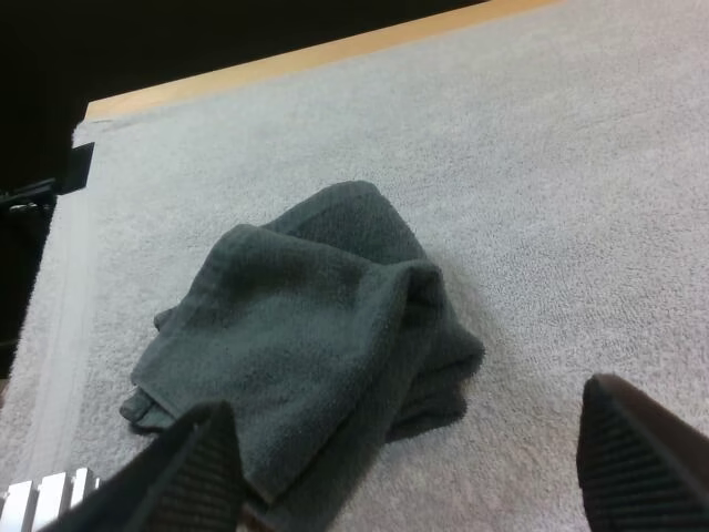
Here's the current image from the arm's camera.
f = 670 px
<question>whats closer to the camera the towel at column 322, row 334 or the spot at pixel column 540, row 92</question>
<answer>The towel at column 322, row 334, it seems.</answer>
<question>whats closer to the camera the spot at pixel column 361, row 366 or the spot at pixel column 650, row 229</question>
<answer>The spot at pixel column 361, row 366, it seems.</answer>
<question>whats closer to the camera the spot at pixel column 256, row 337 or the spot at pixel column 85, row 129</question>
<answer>The spot at pixel column 256, row 337, it seems.</answer>
